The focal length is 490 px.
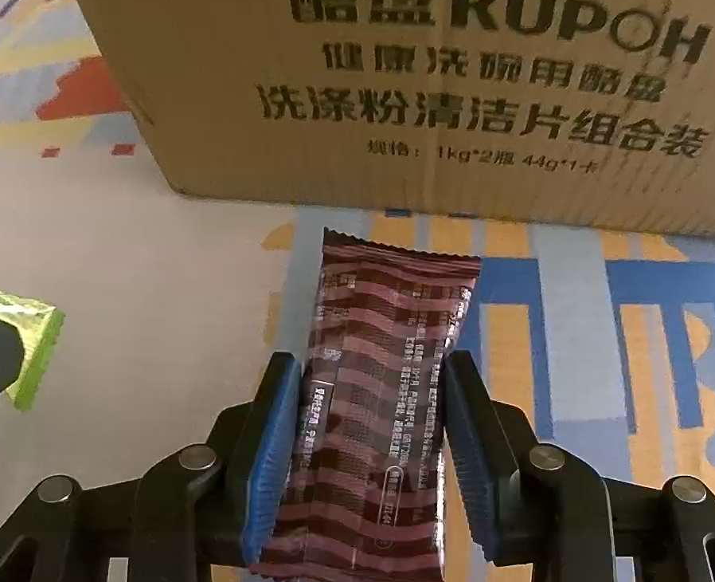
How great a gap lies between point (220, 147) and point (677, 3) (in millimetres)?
140

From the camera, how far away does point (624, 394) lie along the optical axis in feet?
0.445

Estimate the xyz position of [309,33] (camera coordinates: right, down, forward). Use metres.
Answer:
(-0.012, -0.062, 0.107)

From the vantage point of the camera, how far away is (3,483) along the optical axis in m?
0.135

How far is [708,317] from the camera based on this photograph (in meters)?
0.143

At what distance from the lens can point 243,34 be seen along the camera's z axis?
0.361 feet

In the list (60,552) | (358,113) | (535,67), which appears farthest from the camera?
(358,113)

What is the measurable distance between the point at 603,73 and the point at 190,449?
0.404 ft

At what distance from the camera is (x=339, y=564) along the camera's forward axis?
9.6cm

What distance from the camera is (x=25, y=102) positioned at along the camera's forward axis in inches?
9.59

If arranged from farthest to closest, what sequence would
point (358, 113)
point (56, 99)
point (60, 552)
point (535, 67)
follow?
point (56, 99) > point (358, 113) > point (535, 67) > point (60, 552)

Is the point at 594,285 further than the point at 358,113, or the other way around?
the point at 594,285

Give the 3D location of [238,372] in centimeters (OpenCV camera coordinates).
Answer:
(-3.8, 2.6, 15.2)

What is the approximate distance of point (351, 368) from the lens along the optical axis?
4.44 inches

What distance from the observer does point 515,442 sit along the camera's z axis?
83 mm

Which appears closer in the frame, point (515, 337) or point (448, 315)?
point (448, 315)

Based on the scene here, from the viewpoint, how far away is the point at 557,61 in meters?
0.102

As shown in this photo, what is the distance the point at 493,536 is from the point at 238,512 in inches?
1.57

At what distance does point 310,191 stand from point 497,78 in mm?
80

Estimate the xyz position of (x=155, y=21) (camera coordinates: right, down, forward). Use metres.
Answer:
(-0.054, -0.069, 0.108)

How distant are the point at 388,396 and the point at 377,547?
3.5 centimetres

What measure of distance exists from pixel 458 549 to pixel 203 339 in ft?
0.338
